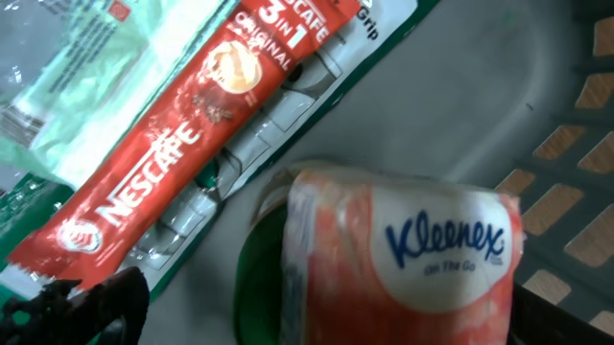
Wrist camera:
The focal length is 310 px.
[request] Check whether the distance from the camera to point column 367, row 108 is below 30 centimetres. Format: JSON
[reply] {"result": true}
[request] how far away is point column 396, row 257 from the camera in this shot
Use cm. A rough figure will do. Format: JSON
[reply] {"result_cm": 6}
[request] How far do you reckon point column 295, row 52 is from point column 538, row 189, in cm? A rough figure will do. Format: JSON
[reply] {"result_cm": 13}
